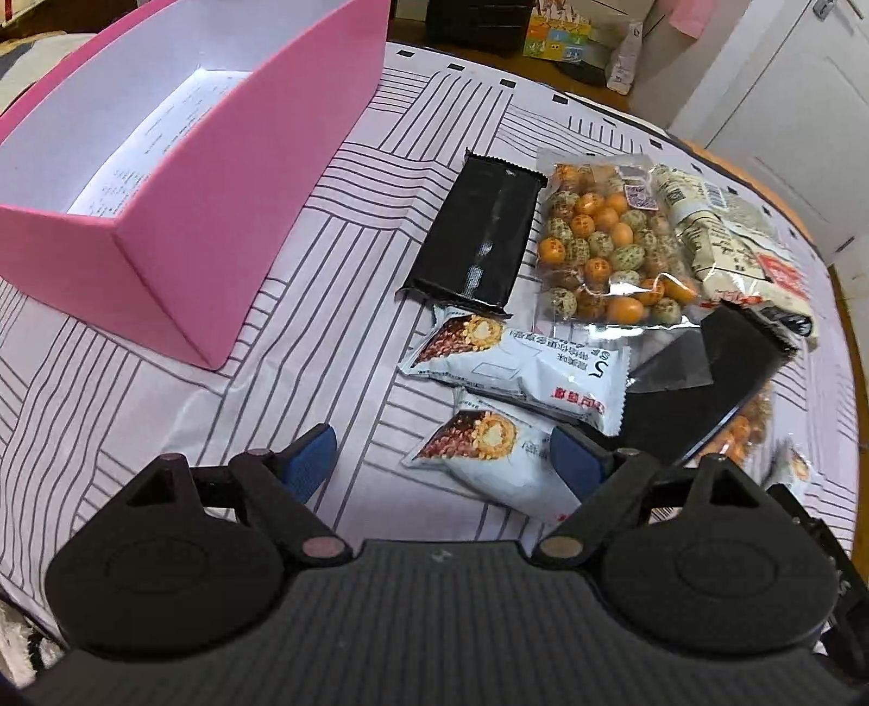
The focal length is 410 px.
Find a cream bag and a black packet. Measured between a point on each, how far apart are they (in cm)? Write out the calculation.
Cream bag: at (728, 239), depth: about 21.0 cm
Black packet: at (478, 234), depth: about 22.0 cm
Offset in the image plane: about 16.7 cm
Depth offset = 22.0 - 21.0 = 1.0 cm
Distance = sqrt(offset in the image plane^2 + depth offset^2) = sqrt(16.7^2 + 1.0^2) = 16.7 cm
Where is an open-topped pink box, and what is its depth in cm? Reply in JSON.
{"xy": [218, 190], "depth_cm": 12.4}
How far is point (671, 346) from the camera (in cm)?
18.1
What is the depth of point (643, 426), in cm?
16.2
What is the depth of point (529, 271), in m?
0.22
